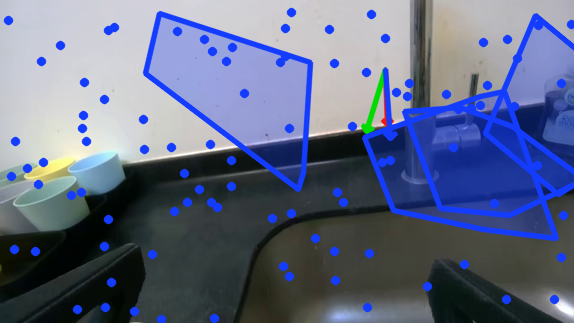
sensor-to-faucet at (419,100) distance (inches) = 14
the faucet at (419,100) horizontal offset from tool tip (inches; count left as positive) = -6
